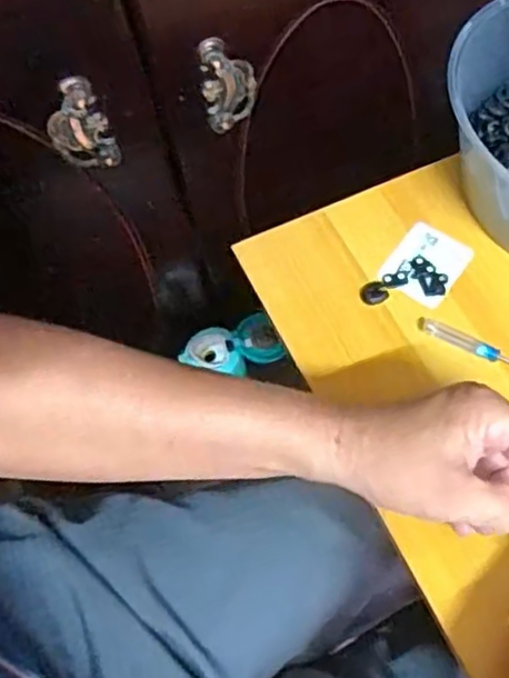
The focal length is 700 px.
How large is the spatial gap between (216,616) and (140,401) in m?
0.20

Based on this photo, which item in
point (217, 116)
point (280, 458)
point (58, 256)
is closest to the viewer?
point (280, 458)

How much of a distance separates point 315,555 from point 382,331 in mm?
168

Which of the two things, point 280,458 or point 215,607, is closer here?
point 280,458

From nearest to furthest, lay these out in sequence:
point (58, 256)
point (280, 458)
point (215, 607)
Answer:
1. point (280, 458)
2. point (215, 607)
3. point (58, 256)

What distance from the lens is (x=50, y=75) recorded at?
19.06 inches

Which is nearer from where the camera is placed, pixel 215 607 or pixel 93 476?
pixel 93 476

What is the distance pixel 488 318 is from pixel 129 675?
1.047 ft

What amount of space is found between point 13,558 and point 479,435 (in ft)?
1.00

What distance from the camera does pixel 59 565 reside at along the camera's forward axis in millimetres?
480

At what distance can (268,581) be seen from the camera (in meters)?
0.51

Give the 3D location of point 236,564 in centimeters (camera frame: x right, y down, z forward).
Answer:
(-0.9, 15.6, 50.8)

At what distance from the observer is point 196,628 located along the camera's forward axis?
1.619 feet

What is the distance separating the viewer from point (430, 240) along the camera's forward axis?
1.660 ft

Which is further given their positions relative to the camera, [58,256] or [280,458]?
[58,256]

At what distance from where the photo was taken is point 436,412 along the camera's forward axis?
355mm

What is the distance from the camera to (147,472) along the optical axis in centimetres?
39.3

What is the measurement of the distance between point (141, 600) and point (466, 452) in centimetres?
24.7

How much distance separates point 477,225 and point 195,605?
0.34 meters

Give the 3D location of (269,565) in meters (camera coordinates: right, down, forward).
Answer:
(0.014, 0.158, 0.508)

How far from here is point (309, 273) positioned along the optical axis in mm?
497

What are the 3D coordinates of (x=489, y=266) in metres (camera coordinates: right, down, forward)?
(0.175, -0.054, 0.493)

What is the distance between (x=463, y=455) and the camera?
1.152 feet
